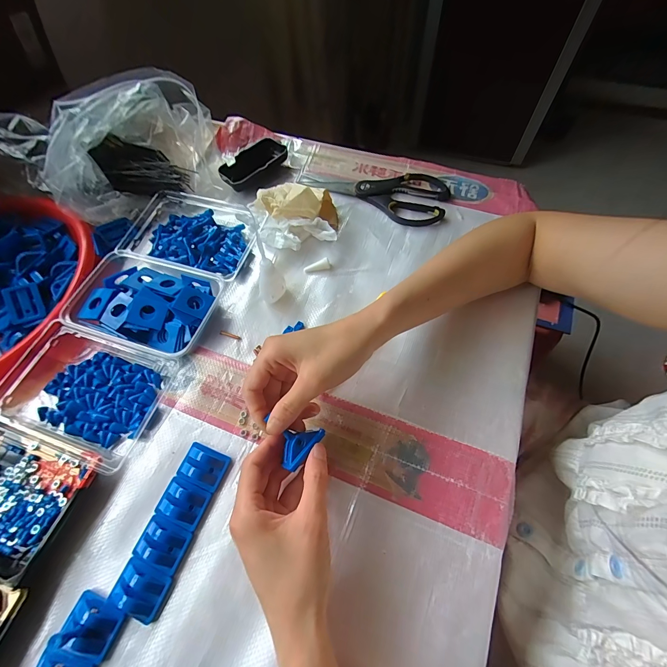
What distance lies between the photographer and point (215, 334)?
393 mm

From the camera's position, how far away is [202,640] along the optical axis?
0.261 metres

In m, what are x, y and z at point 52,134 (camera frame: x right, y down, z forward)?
(-0.370, -0.262, 0.427)

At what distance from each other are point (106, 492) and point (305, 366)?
0.242 m

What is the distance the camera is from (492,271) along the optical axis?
33.9cm

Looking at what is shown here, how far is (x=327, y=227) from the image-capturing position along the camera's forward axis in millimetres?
423

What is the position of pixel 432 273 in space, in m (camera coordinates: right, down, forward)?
(0.094, -0.058, 0.310)

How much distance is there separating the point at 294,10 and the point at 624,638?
60.15 inches

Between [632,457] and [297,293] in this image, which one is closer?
[632,457]

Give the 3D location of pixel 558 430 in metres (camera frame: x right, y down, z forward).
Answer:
(0.309, 0.134, 0.446)

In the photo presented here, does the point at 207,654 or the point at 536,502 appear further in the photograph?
the point at 536,502

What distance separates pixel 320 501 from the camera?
0.808 feet

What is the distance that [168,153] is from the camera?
519 millimetres

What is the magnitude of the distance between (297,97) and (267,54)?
0.215 m

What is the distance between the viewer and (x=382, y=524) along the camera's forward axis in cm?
29.2

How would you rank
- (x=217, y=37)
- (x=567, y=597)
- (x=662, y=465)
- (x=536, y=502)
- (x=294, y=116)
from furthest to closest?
(x=294, y=116), (x=217, y=37), (x=536, y=502), (x=567, y=597), (x=662, y=465)

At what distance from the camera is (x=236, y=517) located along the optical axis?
0.240 m

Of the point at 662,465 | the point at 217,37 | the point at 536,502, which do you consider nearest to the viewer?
the point at 662,465

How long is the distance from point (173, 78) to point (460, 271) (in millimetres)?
510

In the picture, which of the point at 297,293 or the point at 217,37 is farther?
the point at 217,37

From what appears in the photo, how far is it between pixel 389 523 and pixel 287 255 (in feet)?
1.084

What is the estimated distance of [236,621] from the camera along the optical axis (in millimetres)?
268

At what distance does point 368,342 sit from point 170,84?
51.8cm
